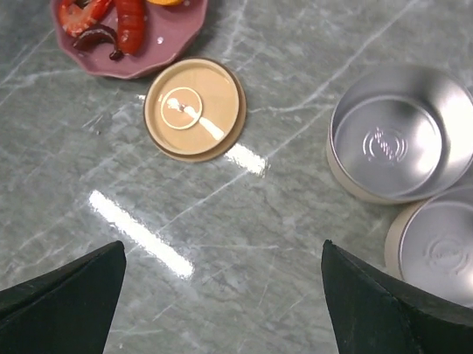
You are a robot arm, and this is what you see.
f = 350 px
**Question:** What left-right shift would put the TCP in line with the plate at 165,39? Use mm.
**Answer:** 73 mm to the left, approximately.

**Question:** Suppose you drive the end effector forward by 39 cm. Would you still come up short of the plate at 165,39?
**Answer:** No

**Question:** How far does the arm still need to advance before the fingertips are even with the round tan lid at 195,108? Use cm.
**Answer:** 23.7 cm from the fingertips.

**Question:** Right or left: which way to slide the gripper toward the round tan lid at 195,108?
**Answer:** The answer is left.

